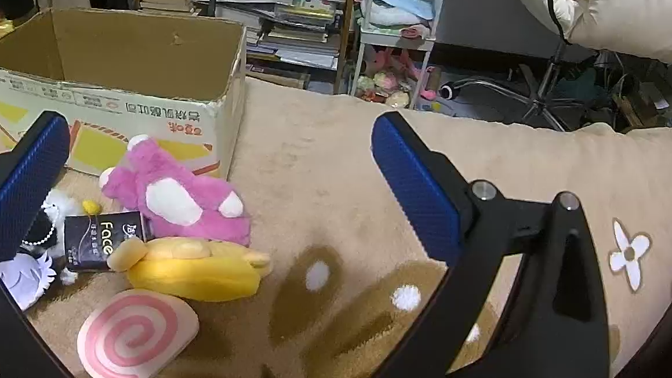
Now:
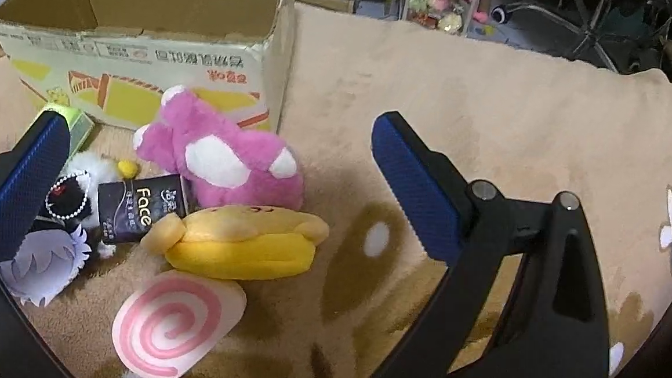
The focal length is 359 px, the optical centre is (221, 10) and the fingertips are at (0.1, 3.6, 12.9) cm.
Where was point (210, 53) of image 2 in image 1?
[172, 107]
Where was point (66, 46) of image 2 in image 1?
[46, 92]
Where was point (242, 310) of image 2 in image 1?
[197, 329]
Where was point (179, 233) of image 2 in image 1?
[141, 253]
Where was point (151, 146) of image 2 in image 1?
[116, 185]
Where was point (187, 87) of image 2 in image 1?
[150, 136]
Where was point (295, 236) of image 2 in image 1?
[244, 263]
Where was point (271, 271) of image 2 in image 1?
[225, 290]
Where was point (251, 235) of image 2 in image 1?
[206, 254]
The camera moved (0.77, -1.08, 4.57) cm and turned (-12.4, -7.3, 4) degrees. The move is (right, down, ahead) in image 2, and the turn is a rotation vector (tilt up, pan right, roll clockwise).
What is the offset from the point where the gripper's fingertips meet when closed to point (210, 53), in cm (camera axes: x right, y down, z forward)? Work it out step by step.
Same point in image 1: (172, 107)
Lens distortion: too large to triangulate
Depth by eye: about 21.4 cm
Right of the camera = (x - centre x) * depth / focal length = (210 - 221) * 21.4 / 359 = -0.7 cm
Down from the camera = (y - centre y) * depth / focal length = (53 - 10) * 21.4 / 359 = 2.6 cm
Offset = (right, down, depth) - fingertips = (-0.7, 2.6, 21.4) - (0.1, 3.6, 12.9) = (-0.8, -1.0, 8.5) cm
Between the fingers? no
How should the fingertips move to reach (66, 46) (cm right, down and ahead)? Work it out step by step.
Same point in image 1: (46, 92)
Lens distortion: too large to triangulate
Depth by eye: about 25.1 cm
Right of the camera: about -11.6 cm
Down from the camera: about 2.7 cm
Offset = (right, down, depth) - fingertips = (-11.6, 2.7, 25.1) - (0.1, 3.6, 12.9) = (-11.7, -0.9, 12.2) cm
Between the fingers? no
